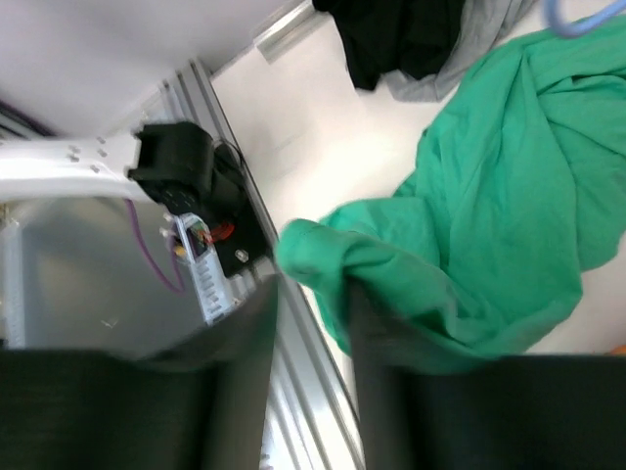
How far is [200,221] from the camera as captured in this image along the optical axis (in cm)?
53.1

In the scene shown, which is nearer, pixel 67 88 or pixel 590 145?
pixel 590 145

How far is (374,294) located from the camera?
0.438ft

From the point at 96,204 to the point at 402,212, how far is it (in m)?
0.54

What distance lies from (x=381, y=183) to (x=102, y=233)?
1.507 ft

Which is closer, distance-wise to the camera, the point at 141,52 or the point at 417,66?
the point at 417,66

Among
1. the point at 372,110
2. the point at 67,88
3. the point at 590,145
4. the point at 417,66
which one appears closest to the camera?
the point at 590,145

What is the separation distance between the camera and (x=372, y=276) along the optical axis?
5.16 inches

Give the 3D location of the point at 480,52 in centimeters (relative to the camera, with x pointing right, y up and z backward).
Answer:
(18.2, 20.4, -41.2)

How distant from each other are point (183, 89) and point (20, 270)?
43.5 centimetres

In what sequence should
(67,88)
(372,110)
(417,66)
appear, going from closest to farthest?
1. (417,66)
2. (372,110)
3. (67,88)

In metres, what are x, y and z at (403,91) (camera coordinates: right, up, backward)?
(0.107, 0.177, -0.453)

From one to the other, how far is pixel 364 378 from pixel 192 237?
1.602 feet

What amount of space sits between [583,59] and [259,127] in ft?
1.24

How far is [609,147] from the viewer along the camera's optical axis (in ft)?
1.00

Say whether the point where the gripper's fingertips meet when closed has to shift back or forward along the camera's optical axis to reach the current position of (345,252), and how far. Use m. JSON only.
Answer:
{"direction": "back", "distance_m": 0.022}

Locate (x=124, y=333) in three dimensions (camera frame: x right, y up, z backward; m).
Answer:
(-0.260, -0.128, -0.521)

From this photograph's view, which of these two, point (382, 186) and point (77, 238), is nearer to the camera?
point (382, 186)

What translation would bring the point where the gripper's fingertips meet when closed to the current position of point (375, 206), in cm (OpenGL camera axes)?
(6.0, 5.0, -21.7)

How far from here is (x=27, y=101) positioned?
596mm

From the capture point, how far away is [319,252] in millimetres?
128

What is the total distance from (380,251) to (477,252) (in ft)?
0.73

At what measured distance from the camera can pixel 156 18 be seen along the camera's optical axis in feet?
1.88

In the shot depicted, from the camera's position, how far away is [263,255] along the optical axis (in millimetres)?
457

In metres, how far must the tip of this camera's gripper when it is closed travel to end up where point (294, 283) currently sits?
0.29

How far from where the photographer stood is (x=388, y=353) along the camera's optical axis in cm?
7.4

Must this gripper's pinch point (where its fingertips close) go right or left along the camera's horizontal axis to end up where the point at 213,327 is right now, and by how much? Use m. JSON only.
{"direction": "left", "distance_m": 0.023}
